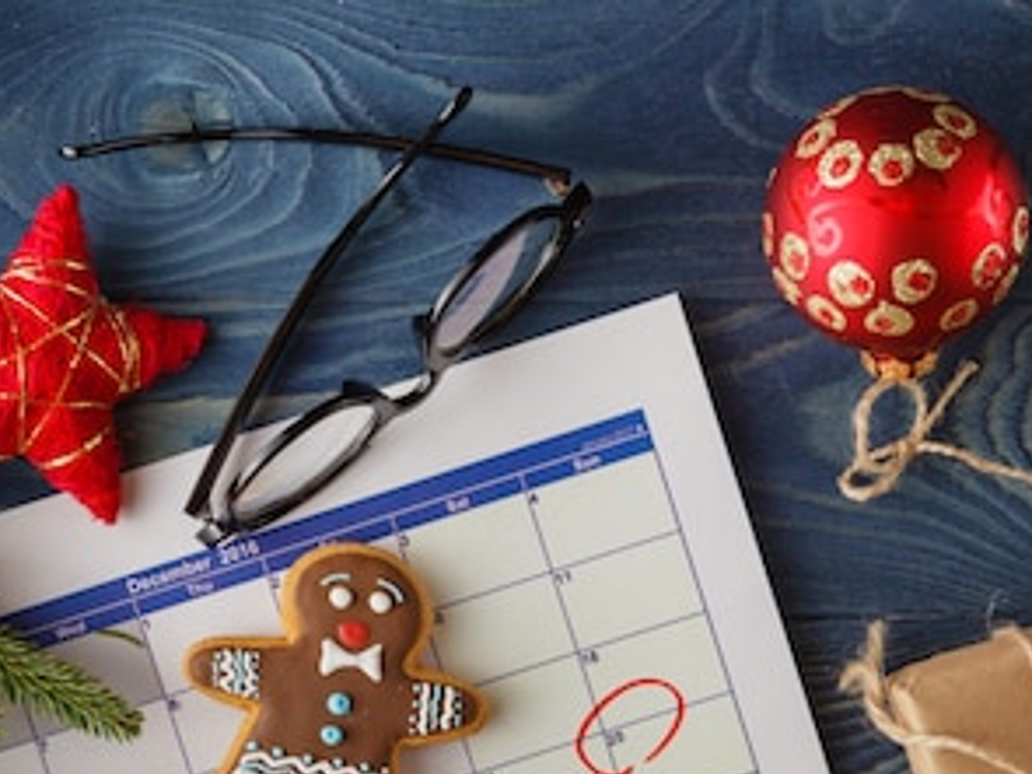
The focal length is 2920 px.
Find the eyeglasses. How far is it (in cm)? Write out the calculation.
Pixel: (442, 327)
Edge pixels: (197, 516), (512, 159)
Apparent span = √((512 - 197)² + (516 - 159)²) = 476 px
Physical span ≈ 13.0 cm
Depth = focal length × physical span / apparent span = 2920 × 13.0 / 476 = 79.7 cm
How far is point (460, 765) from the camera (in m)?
0.810
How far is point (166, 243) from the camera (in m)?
0.804
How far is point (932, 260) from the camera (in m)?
0.731
